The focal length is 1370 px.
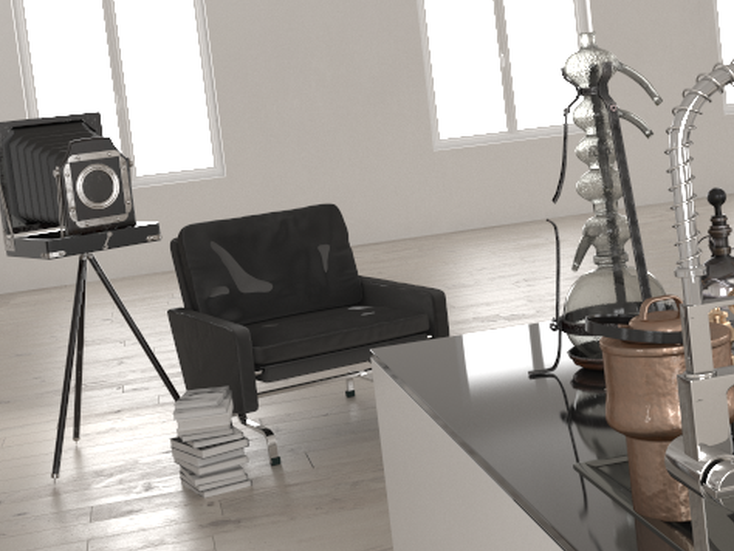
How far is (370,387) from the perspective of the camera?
22.8 feet

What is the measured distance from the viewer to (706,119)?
13978mm

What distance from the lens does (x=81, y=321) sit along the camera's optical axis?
245 inches

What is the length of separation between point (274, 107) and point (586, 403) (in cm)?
1105

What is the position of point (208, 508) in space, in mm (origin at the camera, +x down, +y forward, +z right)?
(864, 5225, -586)

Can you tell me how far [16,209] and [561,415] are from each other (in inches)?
168

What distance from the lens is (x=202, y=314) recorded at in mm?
6065

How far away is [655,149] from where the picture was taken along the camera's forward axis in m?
13.9

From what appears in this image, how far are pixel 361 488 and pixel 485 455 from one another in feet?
10.2

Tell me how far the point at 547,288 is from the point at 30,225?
13.8 ft

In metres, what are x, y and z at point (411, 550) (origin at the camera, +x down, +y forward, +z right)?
(0.59, 2.98, 0.10)

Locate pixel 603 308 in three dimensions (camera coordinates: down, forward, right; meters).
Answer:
(0.06, 2.58, 0.45)

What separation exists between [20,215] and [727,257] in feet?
13.2

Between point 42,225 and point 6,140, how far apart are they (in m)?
0.41

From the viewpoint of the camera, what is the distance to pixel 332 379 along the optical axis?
6204 mm

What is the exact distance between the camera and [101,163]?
5.85 meters

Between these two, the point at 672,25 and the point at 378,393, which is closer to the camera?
the point at 378,393

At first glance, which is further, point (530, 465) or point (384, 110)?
point (384, 110)

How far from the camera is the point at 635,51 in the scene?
13.8 m

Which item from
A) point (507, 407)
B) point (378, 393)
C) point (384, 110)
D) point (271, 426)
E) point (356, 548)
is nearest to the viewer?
point (507, 407)

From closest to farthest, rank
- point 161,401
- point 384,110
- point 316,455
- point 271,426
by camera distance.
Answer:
point 316,455
point 271,426
point 161,401
point 384,110

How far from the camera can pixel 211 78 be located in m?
13.2

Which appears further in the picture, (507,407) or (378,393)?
(378,393)
